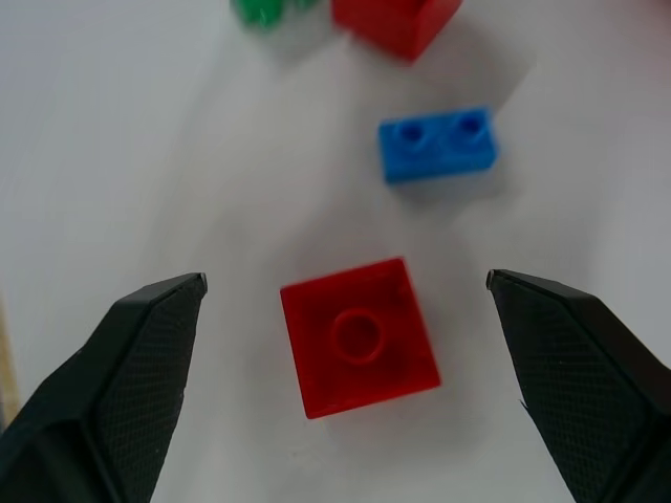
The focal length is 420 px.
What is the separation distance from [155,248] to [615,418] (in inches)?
5.48

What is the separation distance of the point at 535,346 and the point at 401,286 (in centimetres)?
4.1

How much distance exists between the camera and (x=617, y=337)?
2.65 inches

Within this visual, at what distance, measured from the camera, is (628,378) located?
61mm

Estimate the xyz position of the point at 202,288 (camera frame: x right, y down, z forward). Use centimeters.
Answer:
(-3.2, 1.0, 10.5)

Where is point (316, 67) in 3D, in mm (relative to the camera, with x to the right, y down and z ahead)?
(-5, -74, 167)

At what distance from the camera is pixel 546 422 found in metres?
0.078

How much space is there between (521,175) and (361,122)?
6.0 centimetres

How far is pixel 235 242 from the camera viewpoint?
145 mm

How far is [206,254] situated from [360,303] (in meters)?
0.058

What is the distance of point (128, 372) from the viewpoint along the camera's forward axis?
6.5cm

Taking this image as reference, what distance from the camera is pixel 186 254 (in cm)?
14.6

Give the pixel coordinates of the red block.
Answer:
(359, 334)

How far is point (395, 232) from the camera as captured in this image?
13.7cm

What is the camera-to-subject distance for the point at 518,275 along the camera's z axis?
0.099 meters
